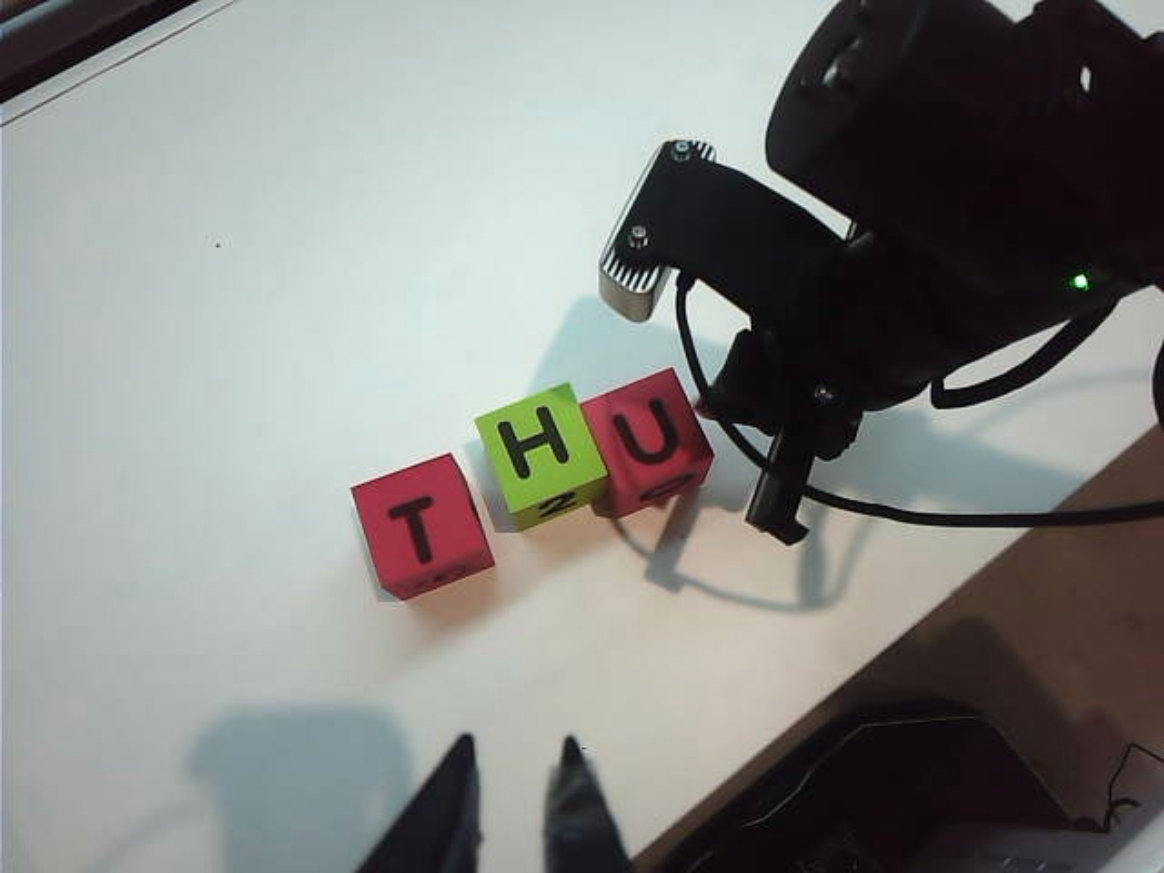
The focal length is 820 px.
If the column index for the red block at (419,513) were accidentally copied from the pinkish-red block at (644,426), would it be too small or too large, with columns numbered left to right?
too large

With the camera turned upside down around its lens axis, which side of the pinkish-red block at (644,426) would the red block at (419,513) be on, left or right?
right

